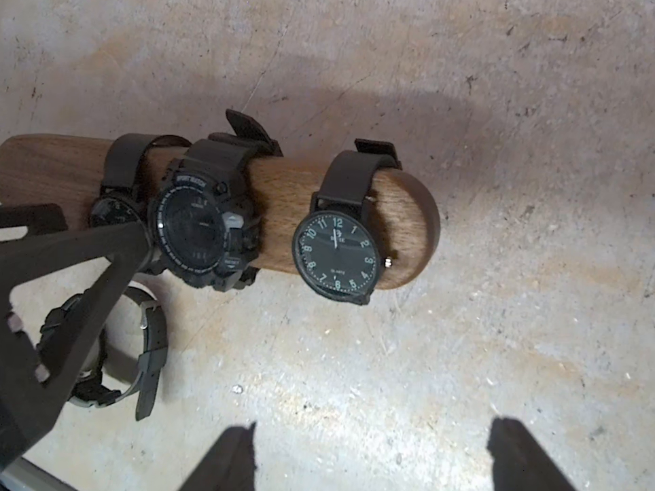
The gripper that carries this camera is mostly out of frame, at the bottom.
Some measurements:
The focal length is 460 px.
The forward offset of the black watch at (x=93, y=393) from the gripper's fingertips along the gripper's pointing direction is 15cm.
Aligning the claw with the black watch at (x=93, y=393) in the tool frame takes 18cm to the left and 15cm down.
